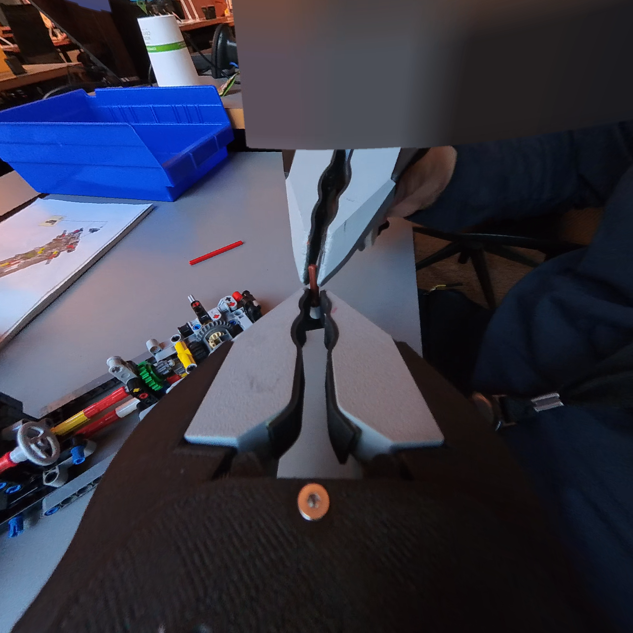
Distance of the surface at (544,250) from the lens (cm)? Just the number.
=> 33
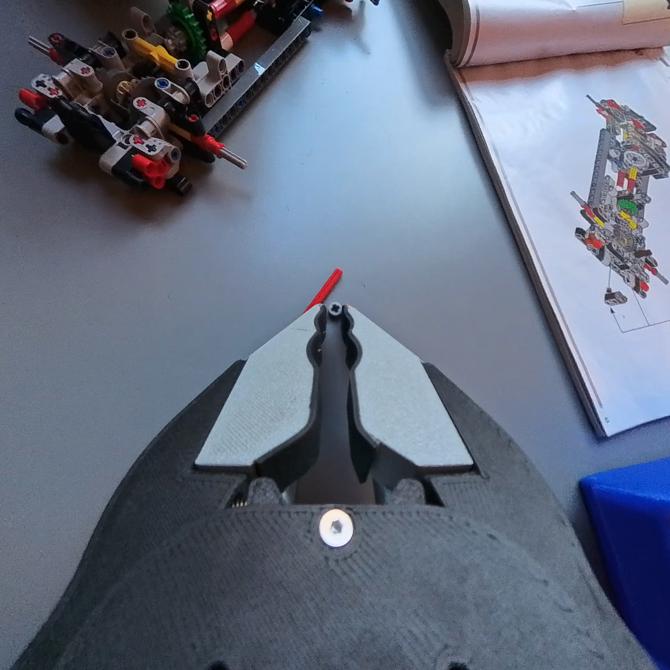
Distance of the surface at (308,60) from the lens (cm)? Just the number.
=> 19
